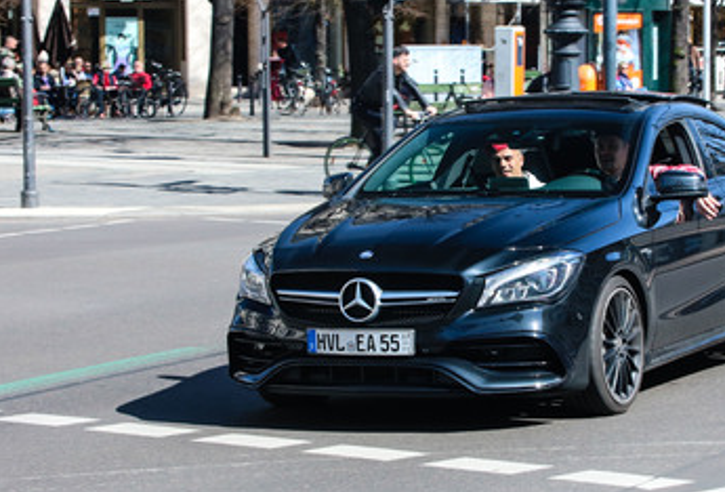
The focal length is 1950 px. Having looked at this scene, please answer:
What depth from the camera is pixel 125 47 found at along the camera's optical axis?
191 ft

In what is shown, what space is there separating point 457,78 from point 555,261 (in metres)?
34.4

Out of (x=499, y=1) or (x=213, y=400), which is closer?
(x=213, y=400)

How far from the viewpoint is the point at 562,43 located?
76.0ft

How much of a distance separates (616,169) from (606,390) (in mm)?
1302

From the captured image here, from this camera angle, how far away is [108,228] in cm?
2163

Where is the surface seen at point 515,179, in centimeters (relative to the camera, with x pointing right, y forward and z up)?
(78, 995, 34)

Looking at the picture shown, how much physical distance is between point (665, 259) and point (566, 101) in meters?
1.20

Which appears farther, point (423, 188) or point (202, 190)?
point (202, 190)

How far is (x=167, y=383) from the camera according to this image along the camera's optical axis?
35.4ft

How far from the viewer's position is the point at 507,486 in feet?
25.6

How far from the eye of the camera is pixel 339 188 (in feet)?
34.6

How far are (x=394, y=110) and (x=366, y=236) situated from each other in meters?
16.5

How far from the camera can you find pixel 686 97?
36.7 feet

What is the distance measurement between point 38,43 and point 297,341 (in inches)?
1788

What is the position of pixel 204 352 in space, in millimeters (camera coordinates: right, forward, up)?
(-961, 11987, -648)

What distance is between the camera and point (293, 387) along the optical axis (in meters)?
9.14

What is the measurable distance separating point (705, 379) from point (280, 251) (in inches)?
105

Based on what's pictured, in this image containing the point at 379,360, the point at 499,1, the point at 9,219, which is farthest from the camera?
the point at 499,1

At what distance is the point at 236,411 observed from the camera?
9.84 meters

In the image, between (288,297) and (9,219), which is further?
(9,219)

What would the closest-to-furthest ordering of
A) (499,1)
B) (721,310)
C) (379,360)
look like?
(379,360) < (721,310) < (499,1)

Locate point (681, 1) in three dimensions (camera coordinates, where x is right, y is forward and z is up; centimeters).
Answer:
(718, 4358, 551)
